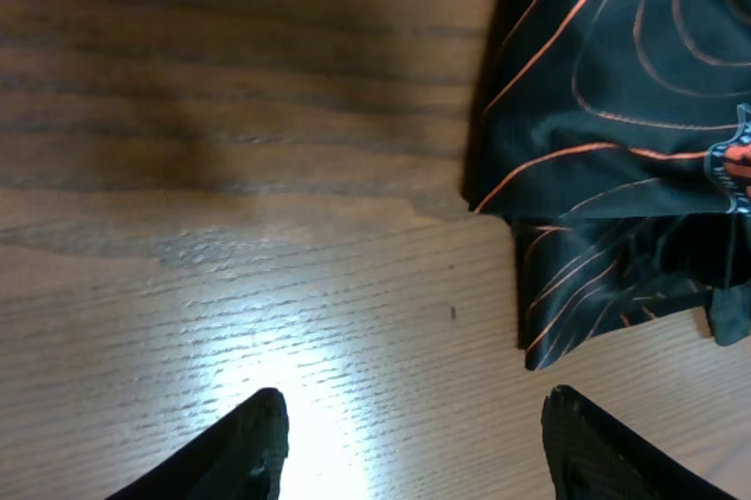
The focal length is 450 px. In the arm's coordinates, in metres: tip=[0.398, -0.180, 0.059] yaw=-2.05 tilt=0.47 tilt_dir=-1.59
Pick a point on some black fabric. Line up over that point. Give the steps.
Black fabric: pixel (668, 134)
Spot straight below the gripper: (333, 303)
Gap right in the image ≈ 0.094 m
Gap up in the image ≈ 0.057 m
Image right, in the arm's axes = (cos(yaw), sin(yaw)) = (cos(-2.05), sin(-2.05)) = (-0.461, -0.887)
Image up, in the arm's axes = (-sin(yaw), cos(yaw)) = (0.887, -0.461)
Move = gap right × image right + gap up × image up = 0.094 × (-0.461, -0.887) + 0.057 × (0.887, -0.461) = (0.007, -0.110) m
New position = tip + move = (0.398, -0.180) + (0.007, -0.110) = (0.405, -0.290) m
Distance to move = √(0.007² + (-0.110)²) = 0.110 m
Lined up before the move (within 0.02 m)? 0.110 ≥ 0.02, so no
